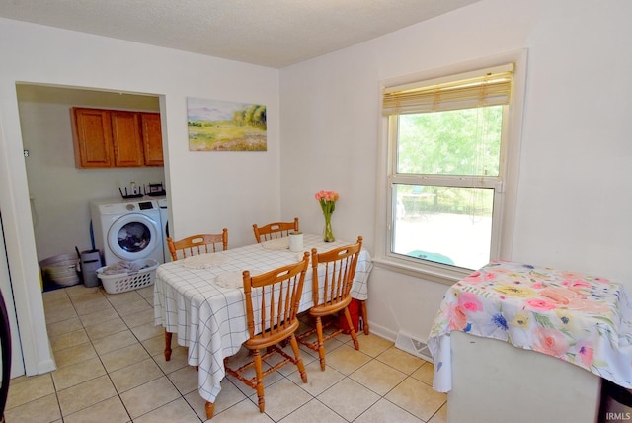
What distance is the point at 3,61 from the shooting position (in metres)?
2.17

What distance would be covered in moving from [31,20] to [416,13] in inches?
96.8

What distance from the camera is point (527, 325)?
1.38 metres

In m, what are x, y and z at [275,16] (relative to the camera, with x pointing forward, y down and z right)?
(2.18, -1.23, -0.26)

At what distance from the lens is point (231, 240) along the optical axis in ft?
11.1

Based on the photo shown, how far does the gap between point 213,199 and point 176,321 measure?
1.34 metres

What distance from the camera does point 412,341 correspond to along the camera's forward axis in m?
2.57

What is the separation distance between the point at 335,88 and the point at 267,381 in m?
2.33

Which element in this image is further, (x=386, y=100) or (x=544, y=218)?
(x=386, y=100)

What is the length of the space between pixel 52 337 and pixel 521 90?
3.81 m

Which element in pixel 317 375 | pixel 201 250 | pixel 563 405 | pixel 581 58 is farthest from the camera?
pixel 201 250

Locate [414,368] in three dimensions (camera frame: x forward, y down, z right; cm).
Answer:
(239, 109, 68)

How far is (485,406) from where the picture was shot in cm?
156

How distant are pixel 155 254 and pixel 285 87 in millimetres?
2493

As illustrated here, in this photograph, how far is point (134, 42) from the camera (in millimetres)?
2643

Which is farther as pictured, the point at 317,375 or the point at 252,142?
the point at 252,142

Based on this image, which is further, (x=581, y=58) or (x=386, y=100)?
(x=386, y=100)

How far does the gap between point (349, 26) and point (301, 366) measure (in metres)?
2.29

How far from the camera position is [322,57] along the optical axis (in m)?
3.03

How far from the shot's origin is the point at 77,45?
242 centimetres

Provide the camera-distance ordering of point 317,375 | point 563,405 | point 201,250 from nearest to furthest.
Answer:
point 563,405, point 317,375, point 201,250

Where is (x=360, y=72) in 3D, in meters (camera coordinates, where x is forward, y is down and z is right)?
(2.73, -1.10, 0.36)

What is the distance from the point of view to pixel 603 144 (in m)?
1.68
